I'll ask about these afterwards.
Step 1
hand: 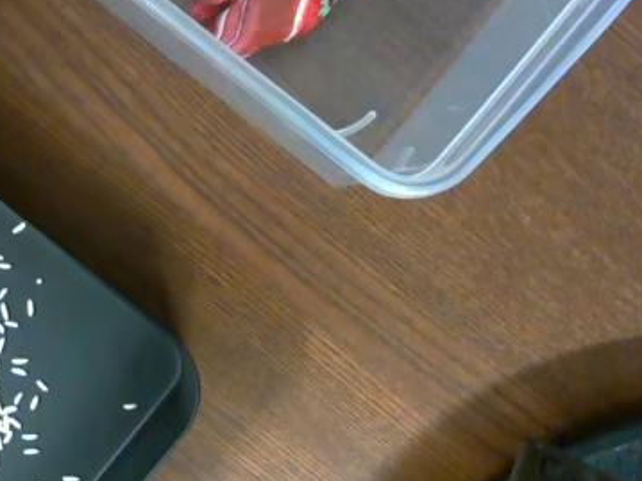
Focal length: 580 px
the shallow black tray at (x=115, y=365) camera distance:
0.231 m
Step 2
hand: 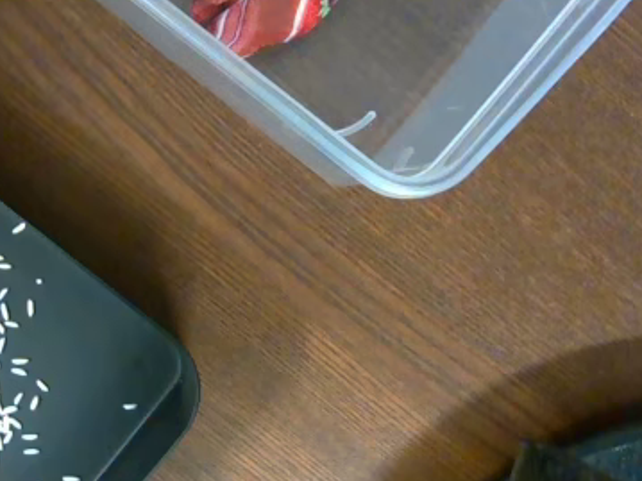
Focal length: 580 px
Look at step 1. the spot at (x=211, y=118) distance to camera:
0.243 m
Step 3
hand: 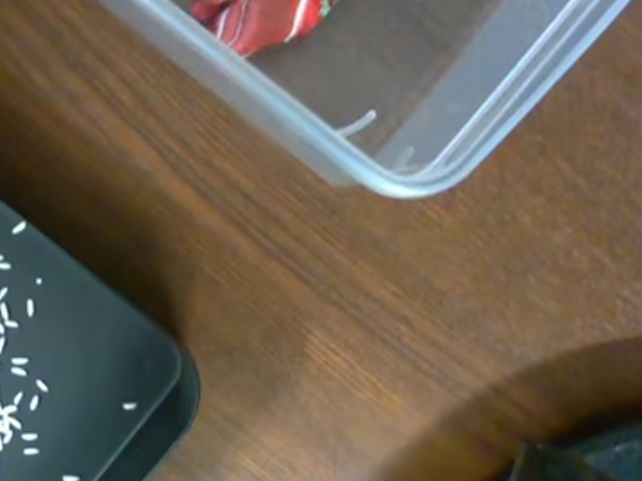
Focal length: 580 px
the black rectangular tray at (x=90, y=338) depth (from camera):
0.229 m
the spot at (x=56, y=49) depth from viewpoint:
0.233 m
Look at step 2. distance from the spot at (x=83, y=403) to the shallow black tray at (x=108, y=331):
0.032 m
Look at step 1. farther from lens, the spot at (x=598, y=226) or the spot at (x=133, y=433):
The spot at (x=598, y=226)
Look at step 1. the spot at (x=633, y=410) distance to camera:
0.274 m
